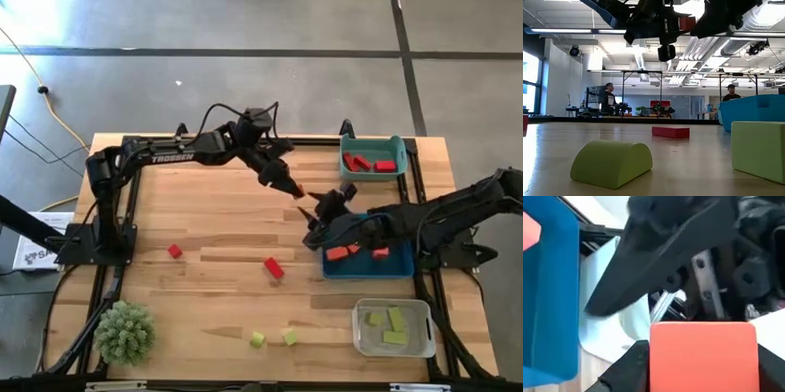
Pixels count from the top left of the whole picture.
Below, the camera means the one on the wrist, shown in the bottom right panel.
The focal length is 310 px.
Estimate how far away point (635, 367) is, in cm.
8.3
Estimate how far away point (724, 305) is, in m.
0.18
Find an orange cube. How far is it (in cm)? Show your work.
Location: (704, 376)
Opposite edges: (650, 377), (758, 377)
Span in the image = 758 - 650 = 108 px
Real span ≈ 3.0 cm
Distance = focal length × real span / span in the image = 310 × 3.0 / 108 = 8.6 cm
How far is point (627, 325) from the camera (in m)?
0.58
